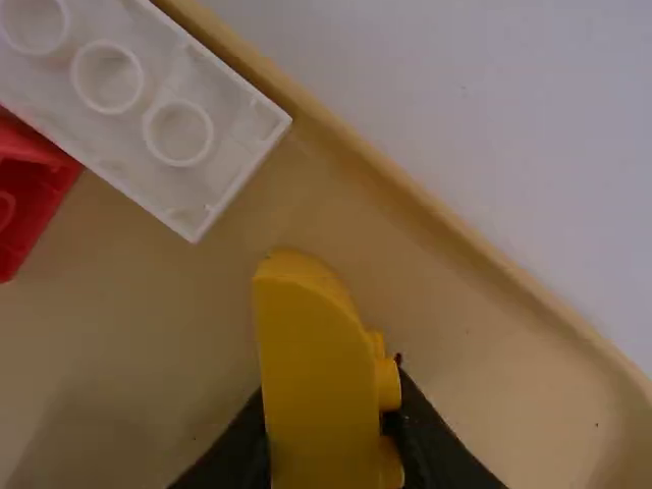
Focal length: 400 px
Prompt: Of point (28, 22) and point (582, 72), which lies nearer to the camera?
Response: Point (28, 22).

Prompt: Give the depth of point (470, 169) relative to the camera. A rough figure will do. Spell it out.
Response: Ten centimetres.

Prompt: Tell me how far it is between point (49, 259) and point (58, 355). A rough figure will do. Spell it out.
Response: Two centimetres.

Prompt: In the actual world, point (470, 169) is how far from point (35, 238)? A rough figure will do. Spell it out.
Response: Ten centimetres.

